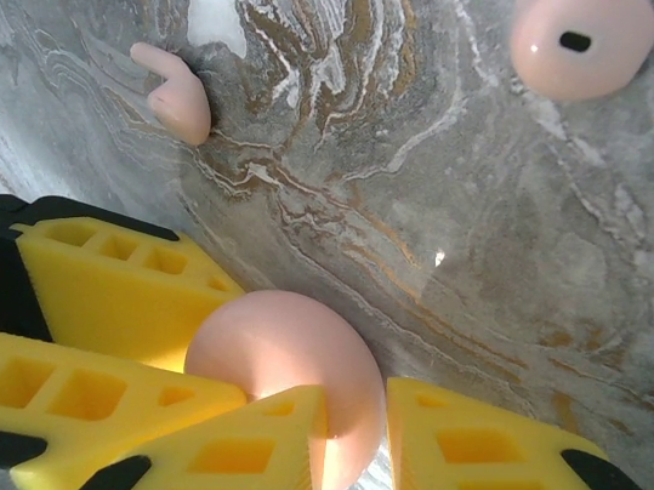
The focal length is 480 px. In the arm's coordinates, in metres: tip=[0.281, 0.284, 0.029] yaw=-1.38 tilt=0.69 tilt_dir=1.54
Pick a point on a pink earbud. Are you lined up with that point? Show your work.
Pink earbud: pixel (584, 36)
Going straight down, the gripper lands at: (355, 401)
Error right in the image ≈ 0.034 m
Error up in the image ≈ 0.066 m
Image right, in the arm's axes = (cos(yaw), sin(yaw)) = (cos(-1.38), sin(-1.38)) = (0.190, -0.982)
Image up, in the arm's axes = (-sin(yaw), cos(yaw)) = (0.982, 0.190)
Move = error right * image right + error up * image up = 0.034 * (0.190, -0.982) + 0.066 * (0.982, 0.190) = (0.071, -0.021) m
New position = tip + move = (0.281, 0.284) + (0.071, -0.021) = (0.352, 0.263) m
Distance to move = sqrt(0.071^2 + (-0.021)^2) = 0.074 m
Lined up (within 0.02 m)? 0.074 >= 0.02, so no
